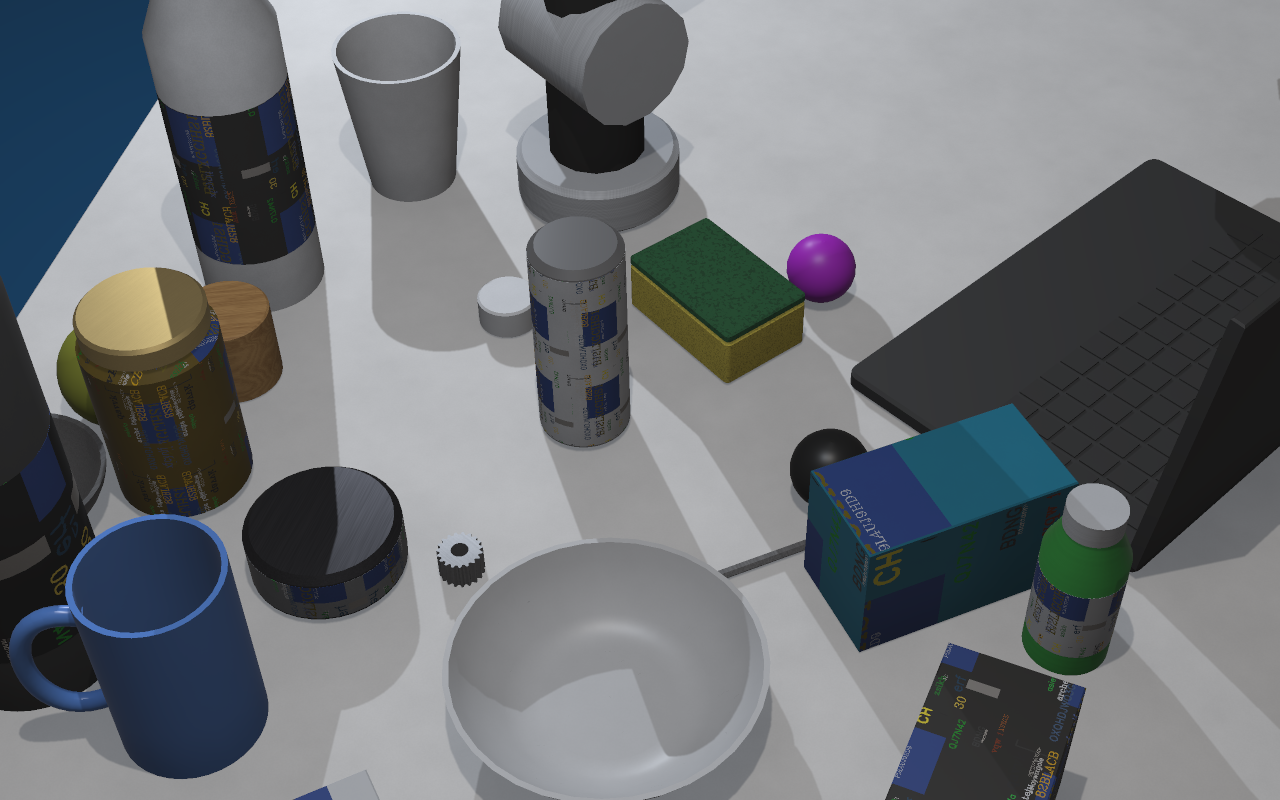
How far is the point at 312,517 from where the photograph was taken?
93.1cm

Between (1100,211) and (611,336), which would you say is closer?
(611,336)

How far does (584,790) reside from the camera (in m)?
0.832

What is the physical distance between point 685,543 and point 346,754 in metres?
0.217

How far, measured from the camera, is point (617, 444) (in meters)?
1.014

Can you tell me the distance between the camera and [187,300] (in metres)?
0.915

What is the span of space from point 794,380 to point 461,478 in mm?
208

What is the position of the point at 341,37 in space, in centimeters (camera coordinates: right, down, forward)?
(-19.3, -23.5, 113.5)

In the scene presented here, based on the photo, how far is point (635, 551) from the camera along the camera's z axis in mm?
912

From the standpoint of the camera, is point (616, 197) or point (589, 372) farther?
point (616, 197)

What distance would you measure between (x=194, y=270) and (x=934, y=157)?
19.74 inches

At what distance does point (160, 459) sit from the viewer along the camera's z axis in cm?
93.8

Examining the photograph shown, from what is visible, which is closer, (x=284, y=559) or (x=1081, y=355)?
(x=284, y=559)

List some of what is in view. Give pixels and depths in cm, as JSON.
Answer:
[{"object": "laptop", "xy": [1116, 348], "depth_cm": 104.6}, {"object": "sponge", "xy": [717, 299], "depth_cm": 104.2}]

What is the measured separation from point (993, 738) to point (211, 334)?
44.9 centimetres

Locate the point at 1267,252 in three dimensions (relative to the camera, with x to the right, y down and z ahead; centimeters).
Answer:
(39.5, -9.3, 110.5)

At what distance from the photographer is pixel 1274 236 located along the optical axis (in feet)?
3.665

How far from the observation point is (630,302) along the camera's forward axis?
1102 millimetres
